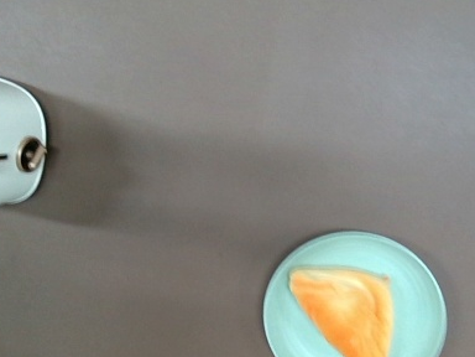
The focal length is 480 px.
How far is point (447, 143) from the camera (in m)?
0.50
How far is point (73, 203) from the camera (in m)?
0.56
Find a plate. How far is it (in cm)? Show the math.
Pixel: (304, 353)
Opposite edges: (264, 317), (445, 317)
Size in the image = 445 - 264 = 181 px
Actual size ≈ 20.3 cm
Distance from the camera = focal length · actual size / size in the image = 480 · 20.3 / 181 = 53.8 cm
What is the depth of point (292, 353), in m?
0.56
